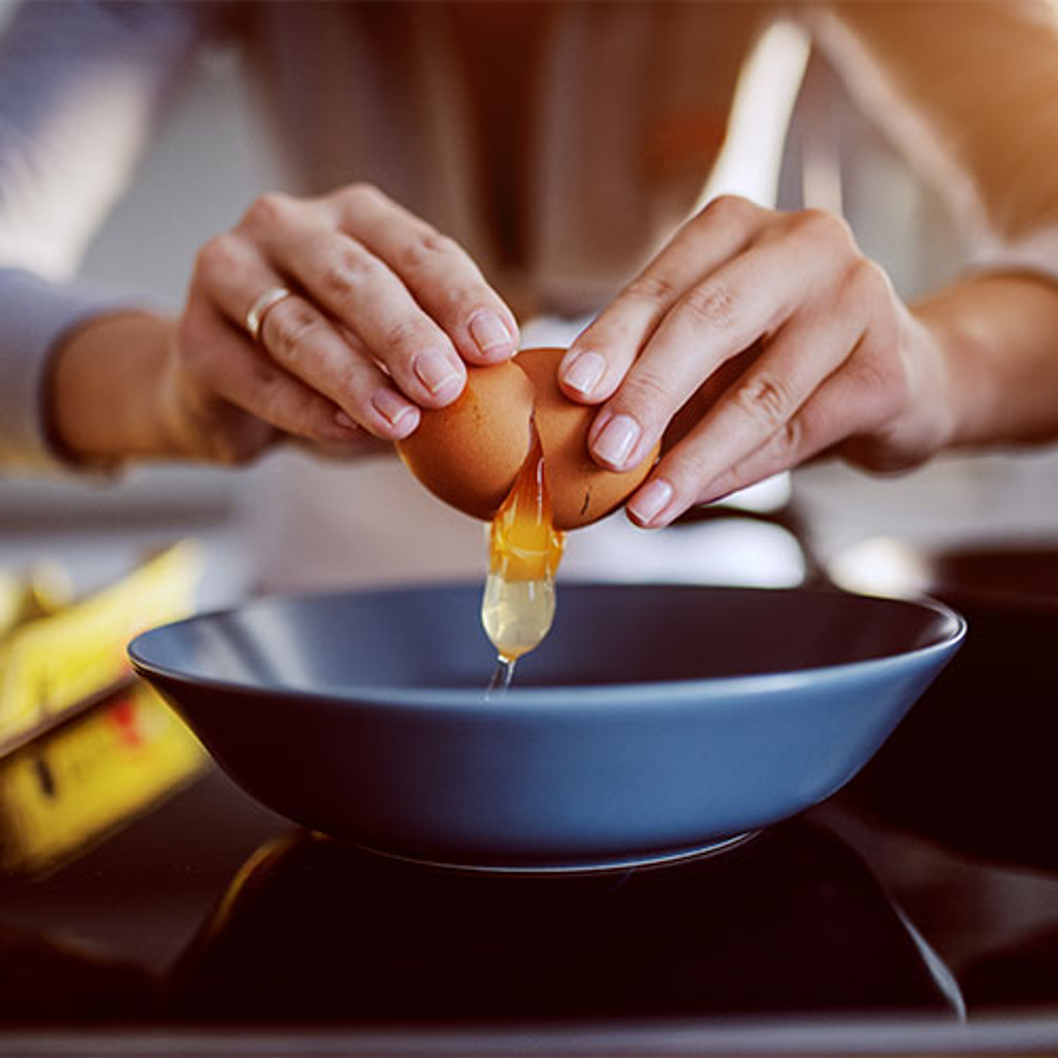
- Estimate the camera's range to the blue bowl @ [568, 724]. Round it. Answer in a sentence.
- The blue bowl @ [568, 724] sits 16 inches from the camera.
- Which of the bowl rim and the spot at [324, 320] is the camera farther from? Answer in a sentence.
- Measured from the camera, the farther of the bowl rim and the spot at [324, 320] is the spot at [324, 320].
- Given the spot at [612, 811] and the spot at [278, 390], return the one farther from the camera. Answer in a sentence.
- Of the spot at [612, 811] and the spot at [278, 390], the more remote from the camera is the spot at [278, 390].
- How far does the spot at [697, 305] lie from the point of view of this shot? Round it. Answer in a sentence.
- The estimated depth of the spot at [697, 305] from the camera is 21 inches.
- Report the point-to-point distance between the spot at [324, 320] and the blue bowl @ [568, 724]. Round it. Answer in a sentence.
- The vector from the spot at [324, 320] to the blue bowl @ [568, 724] has a length of 8 inches.
- Please determine how far apart the spot at [278, 390] and the bowl rim @ [559, 695] are. Round it. Answer in a sentence.
- The segment joining the spot at [278, 390] and the bowl rim @ [559, 695] has a length of 9 inches.
